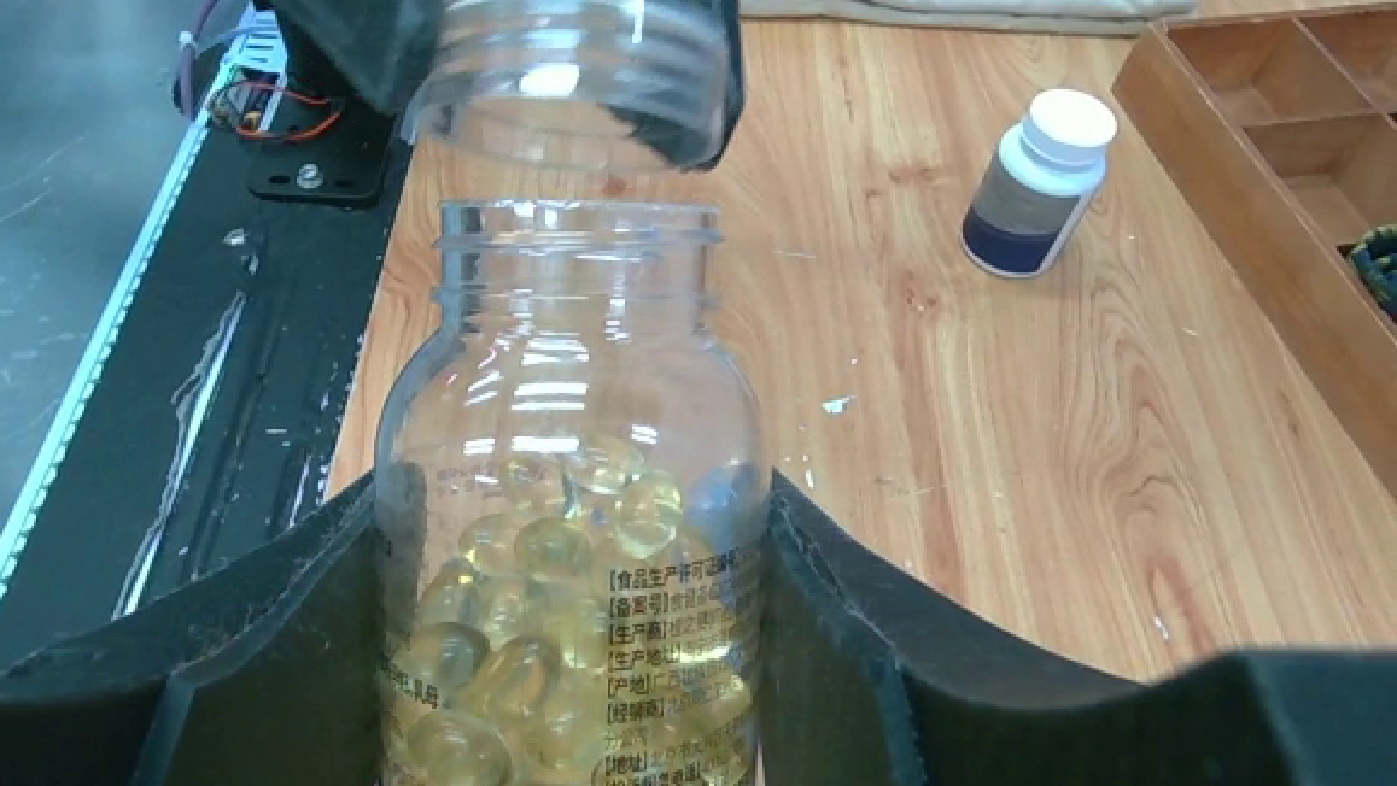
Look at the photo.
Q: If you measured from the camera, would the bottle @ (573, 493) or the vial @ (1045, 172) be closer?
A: The bottle.
